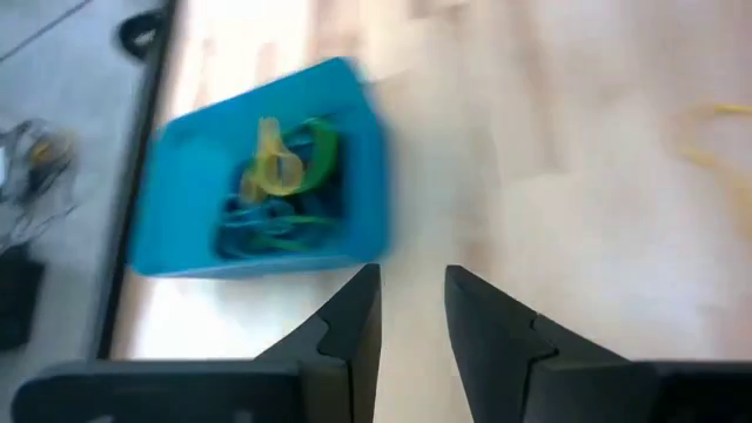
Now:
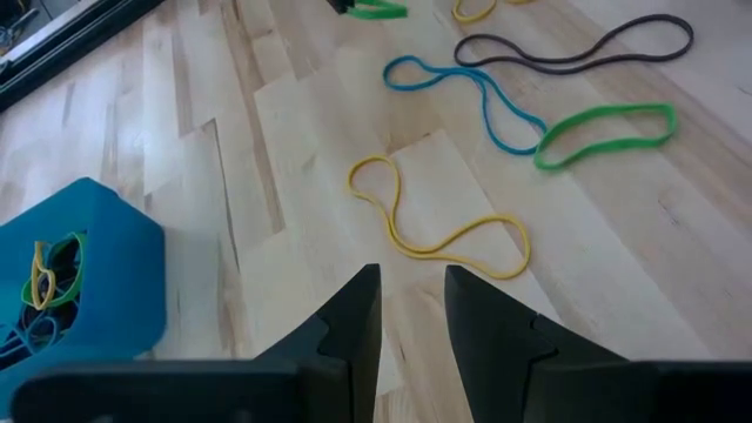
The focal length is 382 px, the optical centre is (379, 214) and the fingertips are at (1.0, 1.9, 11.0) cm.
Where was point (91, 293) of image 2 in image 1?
[355, 199]
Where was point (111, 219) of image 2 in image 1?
[356, 110]
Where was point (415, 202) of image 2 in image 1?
out of view
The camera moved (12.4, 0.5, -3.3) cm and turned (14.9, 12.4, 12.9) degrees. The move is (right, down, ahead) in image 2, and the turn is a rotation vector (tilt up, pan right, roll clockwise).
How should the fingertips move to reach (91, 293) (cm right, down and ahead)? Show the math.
In image 1: (355, 199)
Lens distortion: small
Corrected for the turn = (355, 199) rotated by (-14.9, -12.4, -12.9) degrees = (277, 317)
Parallax in x = 277 - 91 = 186 px
Pixels from centre = 277 - 379 = -102 px
Depth = (focal length * move right - pixels from centre * move ahead) / parallax = (382 * 12.4 - (-102) * (-3.3)) / 186 = (4736.8 - 336.6) / 186 = 4400.2 / 186 = 23.7 cm
Right of the camera ~ -18.2 cm
Down from the camera ~ 4.9 cm
Offset = (right, down, depth) - fingertips = (-18.2, 4.9, 23.7) - (1.0, 1.9, 11.0) = (-19.2, 3.0, 12.7) cm
Is that point where the fingertips would close? no
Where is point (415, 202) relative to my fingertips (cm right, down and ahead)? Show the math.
In image 1: out of view, so can't triangulate
Estimated depth ~ 24.4 cm
Right of the camera = (x - centre x) * depth / focal length = (415 - 379) * 24.4 / 382 = 2.3 cm
Down from the camera = (y - centre y) * depth / focal length = (202 - 214) * 24.4 / 382 = -0.8 cm
Offset = (right, down, depth) - fingertips = (2.3, -0.8, 24.4) - (1.0, 1.9, 11.0) = (1.3, -2.7, 13.4) cm
Is that point where the fingertips would close? no
